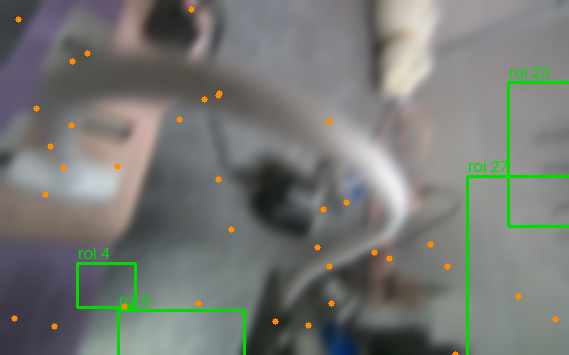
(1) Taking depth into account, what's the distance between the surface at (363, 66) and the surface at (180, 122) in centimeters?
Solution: 41.2
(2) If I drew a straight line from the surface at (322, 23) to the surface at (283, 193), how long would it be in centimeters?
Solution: 27.5
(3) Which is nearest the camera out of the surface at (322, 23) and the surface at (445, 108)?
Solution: surface at (322, 23)
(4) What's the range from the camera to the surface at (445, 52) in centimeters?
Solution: 69.4
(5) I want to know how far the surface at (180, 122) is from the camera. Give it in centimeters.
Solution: 14.7
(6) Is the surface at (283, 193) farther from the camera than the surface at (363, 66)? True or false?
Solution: False
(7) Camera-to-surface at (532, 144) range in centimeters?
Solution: 56.8
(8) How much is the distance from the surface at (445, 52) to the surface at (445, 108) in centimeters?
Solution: 17.4
